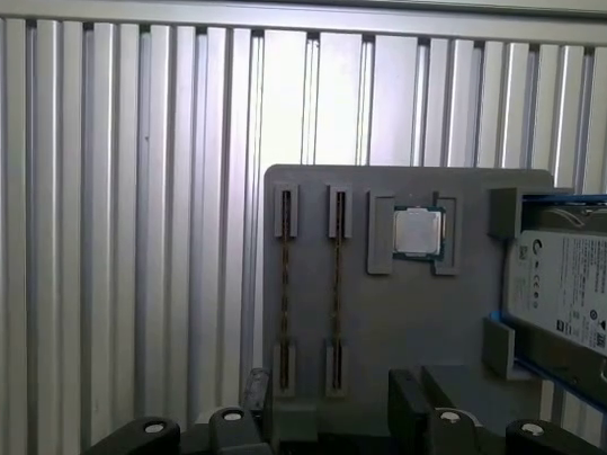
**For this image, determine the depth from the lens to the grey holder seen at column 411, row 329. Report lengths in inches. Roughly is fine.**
13 in

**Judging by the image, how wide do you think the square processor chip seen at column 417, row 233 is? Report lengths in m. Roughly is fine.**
0.03 m

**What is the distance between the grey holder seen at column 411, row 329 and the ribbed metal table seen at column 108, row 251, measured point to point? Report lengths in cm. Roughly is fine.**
23 cm

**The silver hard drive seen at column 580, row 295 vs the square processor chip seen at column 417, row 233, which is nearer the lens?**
The silver hard drive

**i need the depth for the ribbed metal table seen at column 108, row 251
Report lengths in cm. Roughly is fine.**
32 cm

